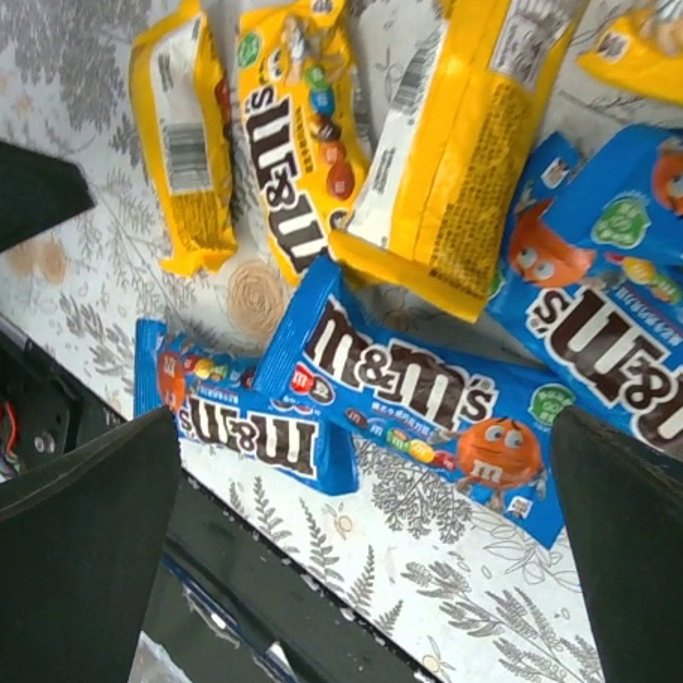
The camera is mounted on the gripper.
Prompt: What advance is still needed to bring the fingertips level with the yellow candy bag at (177, 71)? In centimetres, please.
Response: about 19.9 centimeters

Prompt: What advance is still needed to bring the fingertips level with the blue candy bag at (195, 379)? In centimetres, please.
Response: about 10.6 centimeters

Prompt: Sideways distance, fingertips to the yellow candy bag at (177, 71)? In centimetres, please.
Response: left by 8.5 centimeters

Prompt: How far left or right should I steer the arm to line up with the blue candy bag at (195, 379)? In centimetres, please.
Response: left by 8.3 centimeters

